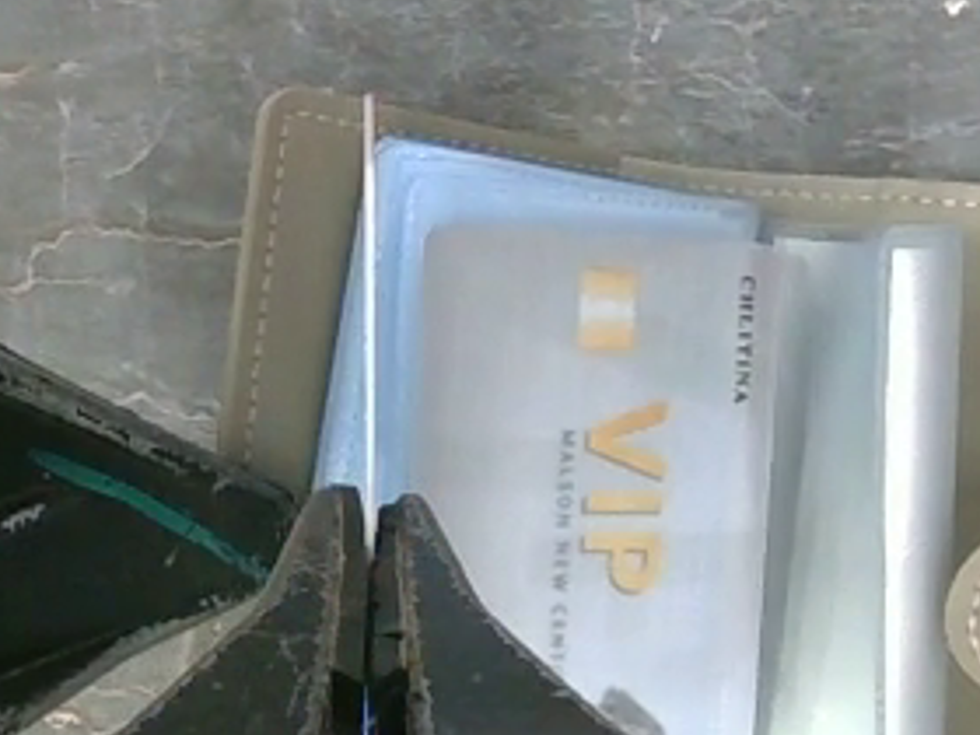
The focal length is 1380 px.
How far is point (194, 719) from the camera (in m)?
0.089
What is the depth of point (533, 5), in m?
0.228
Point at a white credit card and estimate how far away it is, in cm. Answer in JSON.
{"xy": [600, 470], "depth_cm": 16.9}
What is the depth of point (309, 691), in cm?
9.3
